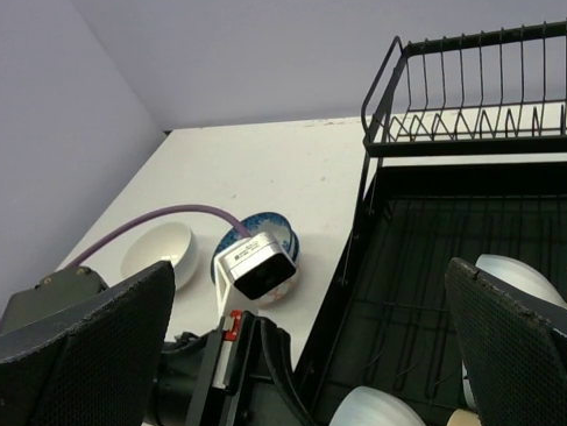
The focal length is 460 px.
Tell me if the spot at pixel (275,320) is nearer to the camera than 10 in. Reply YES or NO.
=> NO.
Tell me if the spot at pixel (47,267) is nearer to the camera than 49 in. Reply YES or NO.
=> YES.
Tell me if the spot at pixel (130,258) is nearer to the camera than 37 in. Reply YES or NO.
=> YES.
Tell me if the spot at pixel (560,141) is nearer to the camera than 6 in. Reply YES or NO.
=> NO.
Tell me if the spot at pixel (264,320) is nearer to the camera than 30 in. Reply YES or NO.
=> YES.
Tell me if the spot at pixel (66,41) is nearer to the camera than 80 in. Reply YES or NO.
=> YES.
